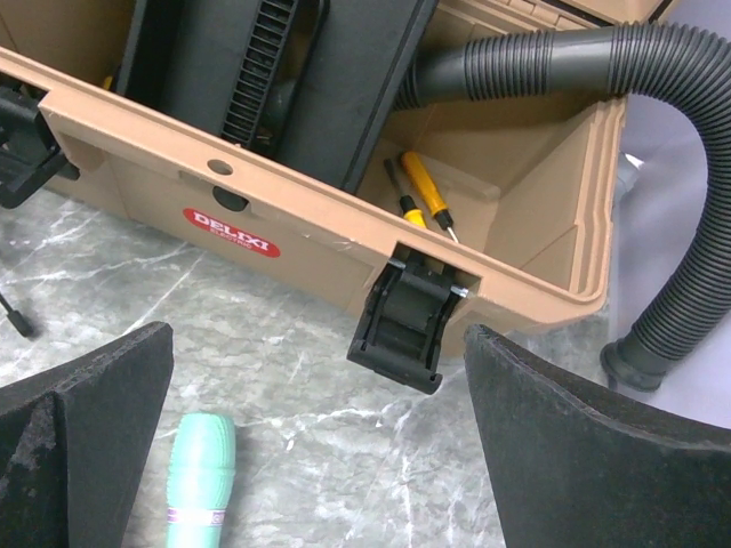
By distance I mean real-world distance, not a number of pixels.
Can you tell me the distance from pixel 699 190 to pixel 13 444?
0.554m

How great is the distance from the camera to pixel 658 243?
1.645 ft

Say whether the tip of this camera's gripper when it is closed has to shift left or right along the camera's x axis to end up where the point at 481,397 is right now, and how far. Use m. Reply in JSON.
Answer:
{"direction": "right", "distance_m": 0.046}

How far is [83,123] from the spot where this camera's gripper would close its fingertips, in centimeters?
19.9

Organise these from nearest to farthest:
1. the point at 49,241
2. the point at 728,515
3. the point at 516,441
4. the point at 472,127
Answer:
the point at 728,515
the point at 516,441
the point at 49,241
the point at 472,127

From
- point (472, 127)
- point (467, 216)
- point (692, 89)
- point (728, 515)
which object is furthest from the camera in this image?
point (467, 216)

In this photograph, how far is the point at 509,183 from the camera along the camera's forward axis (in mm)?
495

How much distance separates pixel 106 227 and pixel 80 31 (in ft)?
0.548

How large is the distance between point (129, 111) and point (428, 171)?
12.23 inches

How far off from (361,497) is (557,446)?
319 millimetres

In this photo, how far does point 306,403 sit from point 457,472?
0.430ft

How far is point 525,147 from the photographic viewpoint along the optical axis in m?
0.460

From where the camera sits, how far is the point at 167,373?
14.2 centimetres

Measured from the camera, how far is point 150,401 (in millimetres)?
127

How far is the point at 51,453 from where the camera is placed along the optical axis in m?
0.083

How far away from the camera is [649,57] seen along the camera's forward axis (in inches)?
13.07

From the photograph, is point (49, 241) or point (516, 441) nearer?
point (516, 441)

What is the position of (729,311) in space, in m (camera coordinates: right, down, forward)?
(0.291, 0.030, 0.413)

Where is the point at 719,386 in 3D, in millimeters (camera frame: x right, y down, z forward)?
(274, 87, 400)

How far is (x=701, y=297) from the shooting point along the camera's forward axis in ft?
1.306

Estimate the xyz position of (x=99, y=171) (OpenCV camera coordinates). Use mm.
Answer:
(-189, -73, 340)

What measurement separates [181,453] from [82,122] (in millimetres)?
213

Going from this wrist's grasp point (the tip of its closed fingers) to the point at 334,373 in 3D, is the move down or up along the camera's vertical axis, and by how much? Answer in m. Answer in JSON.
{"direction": "down", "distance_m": 0.064}

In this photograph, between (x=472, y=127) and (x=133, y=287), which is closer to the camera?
(x=133, y=287)

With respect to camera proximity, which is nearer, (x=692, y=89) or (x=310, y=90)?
(x=692, y=89)

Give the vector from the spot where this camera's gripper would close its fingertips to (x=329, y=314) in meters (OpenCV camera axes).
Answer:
(-0.016, 0.017, 0.279)

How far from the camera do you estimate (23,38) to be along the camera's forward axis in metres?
0.349
